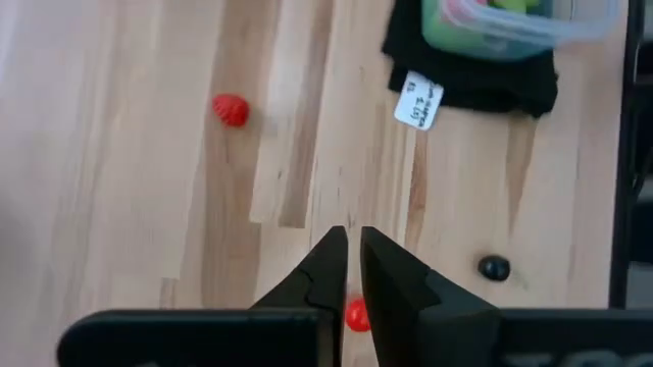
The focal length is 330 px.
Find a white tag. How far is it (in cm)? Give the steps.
Location: (418, 102)
Edges: (410, 125), (427, 79)
Apparent size = √((427 - 410)² + (125 - 79)²) = 49 px
Physical size ≈ 4.3 cm
Depth = focal length · physical size / apparent size = 330 · 4.3 / 49 = 29.0 cm
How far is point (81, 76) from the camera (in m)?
0.238
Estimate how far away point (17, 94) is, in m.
0.229
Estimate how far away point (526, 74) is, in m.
0.286
